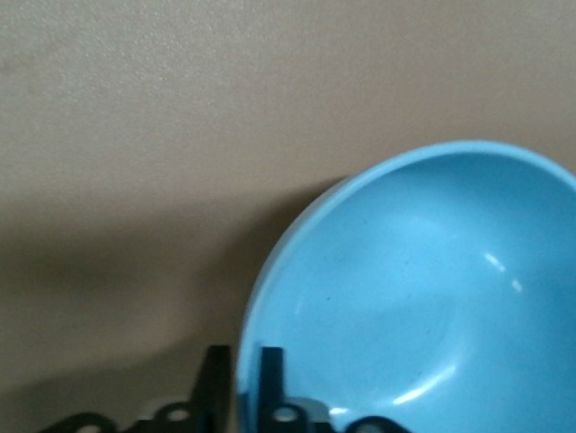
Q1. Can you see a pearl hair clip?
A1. No

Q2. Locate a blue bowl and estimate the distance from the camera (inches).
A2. [457, 311], 8.1 inches

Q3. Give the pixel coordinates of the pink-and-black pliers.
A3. I don't see the pink-and-black pliers anywhere in the frame.

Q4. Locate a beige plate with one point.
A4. I don't see any beige plate in this image.

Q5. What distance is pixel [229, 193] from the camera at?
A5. 7.0 inches

